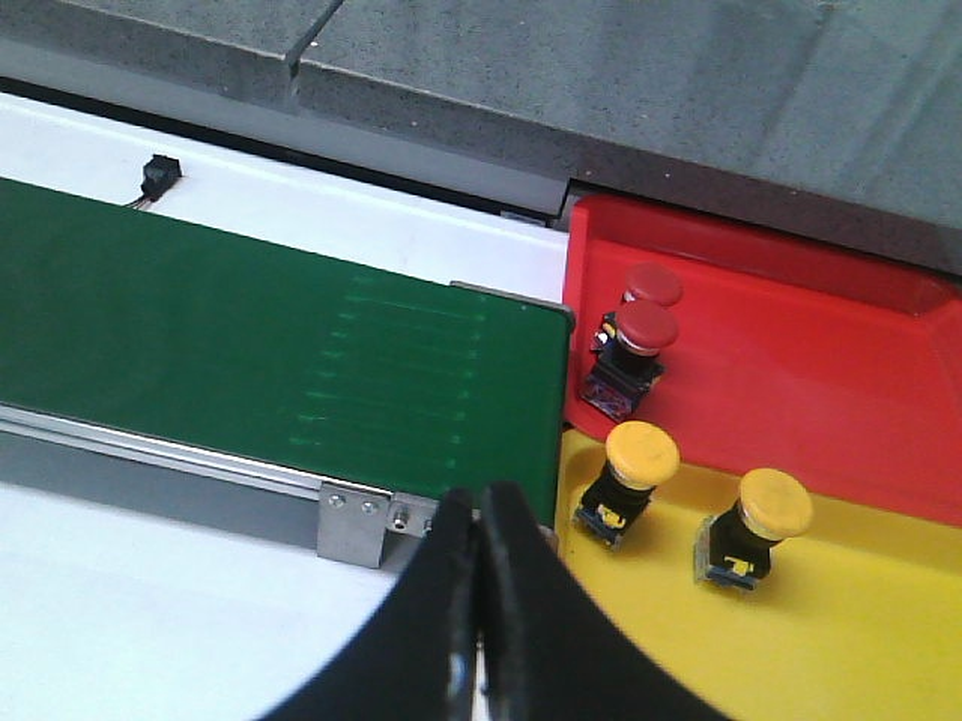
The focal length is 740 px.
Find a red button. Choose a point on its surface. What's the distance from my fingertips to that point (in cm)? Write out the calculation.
Where the fingertips would meet: at (495, 546), depth ≈ 11.7 cm
Red button: at (650, 281), depth ≈ 46.6 cm
Ahead = object depth - fingertip depth = 46.6 - 11.7 = 34.9 cm
Right of the fingertips ≈ 10.6 cm
Down from the fingertips ≈ -7.1 cm
Distance = sqrt(ahead^2 + right^2 + down^2) = sqrt(34.9^2 + 10.6^2 + (-7.1)^2) = 37.2 cm
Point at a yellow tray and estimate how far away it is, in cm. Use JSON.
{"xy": [850, 634], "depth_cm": 40.6}
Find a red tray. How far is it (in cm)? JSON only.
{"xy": [813, 361], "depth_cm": 55.6}
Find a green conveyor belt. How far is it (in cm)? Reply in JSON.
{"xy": [148, 323], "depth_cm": 38.3}
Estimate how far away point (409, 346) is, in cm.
40.5
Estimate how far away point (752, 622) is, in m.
0.402
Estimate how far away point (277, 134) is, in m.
0.602
